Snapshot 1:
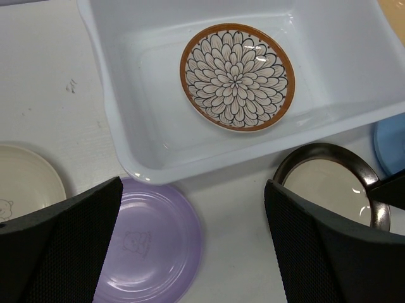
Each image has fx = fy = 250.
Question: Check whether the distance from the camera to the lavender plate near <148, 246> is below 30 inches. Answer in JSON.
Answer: {"answer": true}

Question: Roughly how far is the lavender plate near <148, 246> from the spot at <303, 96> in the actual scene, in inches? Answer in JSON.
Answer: {"answer_in": 15.3}

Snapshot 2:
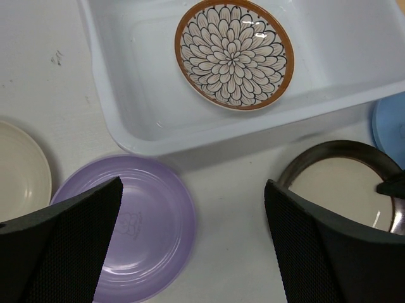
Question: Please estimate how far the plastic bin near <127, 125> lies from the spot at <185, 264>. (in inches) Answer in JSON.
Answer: {"answer_in": 8.4}

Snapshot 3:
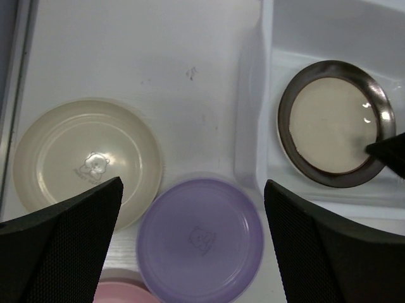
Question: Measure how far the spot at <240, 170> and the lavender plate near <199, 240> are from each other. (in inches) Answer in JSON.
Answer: {"answer_in": 5.1}

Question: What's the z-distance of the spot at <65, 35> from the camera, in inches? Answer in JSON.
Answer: {"answer_in": 15.1}

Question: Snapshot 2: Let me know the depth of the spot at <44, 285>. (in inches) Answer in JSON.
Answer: {"answer_in": 3.1}

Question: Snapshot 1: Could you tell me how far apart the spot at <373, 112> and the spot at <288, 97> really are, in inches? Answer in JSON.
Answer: {"answer_in": 5.5}

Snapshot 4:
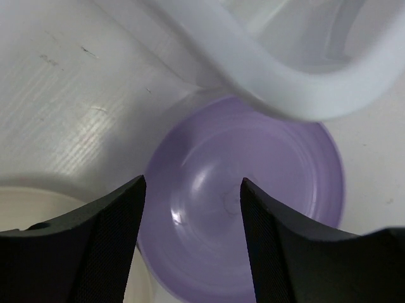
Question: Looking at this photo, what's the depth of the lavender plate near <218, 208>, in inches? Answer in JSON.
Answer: {"answer_in": 9.0}

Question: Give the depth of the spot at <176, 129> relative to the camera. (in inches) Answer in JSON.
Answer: {"answer_in": 7.8}

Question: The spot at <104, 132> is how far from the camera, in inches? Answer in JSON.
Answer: {"answer_in": 7.7}

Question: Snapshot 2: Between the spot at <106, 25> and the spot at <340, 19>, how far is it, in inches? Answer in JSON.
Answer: {"answer_in": 15.4}

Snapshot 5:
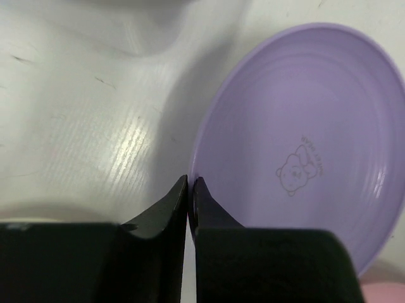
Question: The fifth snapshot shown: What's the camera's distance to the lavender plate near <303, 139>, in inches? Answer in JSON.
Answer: {"answer_in": 7.3}

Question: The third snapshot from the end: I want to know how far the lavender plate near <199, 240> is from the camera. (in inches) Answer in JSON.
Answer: {"answer_in": 15.4}

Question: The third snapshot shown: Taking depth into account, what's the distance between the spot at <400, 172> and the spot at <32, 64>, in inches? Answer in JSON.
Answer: {"answer_in": 22.0}

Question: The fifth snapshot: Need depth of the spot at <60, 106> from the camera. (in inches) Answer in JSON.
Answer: {"answer_in": 6.8}

